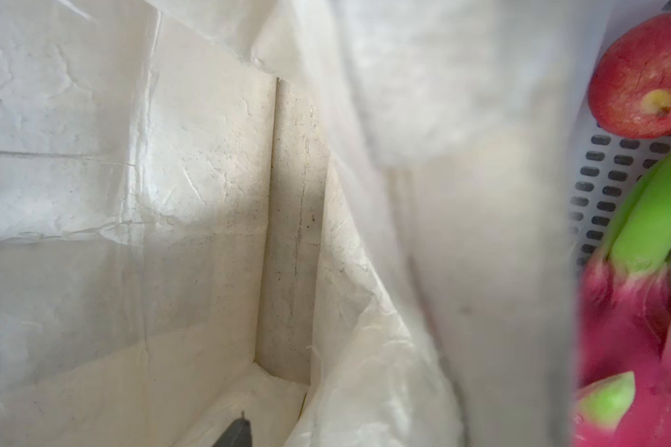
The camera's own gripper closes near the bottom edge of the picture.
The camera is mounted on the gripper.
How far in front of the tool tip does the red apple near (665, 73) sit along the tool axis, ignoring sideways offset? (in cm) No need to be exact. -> Around 11cm to go.
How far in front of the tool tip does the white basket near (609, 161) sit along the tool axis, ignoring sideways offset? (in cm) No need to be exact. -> Around 15cm to go.
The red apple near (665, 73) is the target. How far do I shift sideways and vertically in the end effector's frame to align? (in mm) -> Shift 158mm to the right and 93mm up.
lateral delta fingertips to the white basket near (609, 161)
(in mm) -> I'd say 180mm to the right.
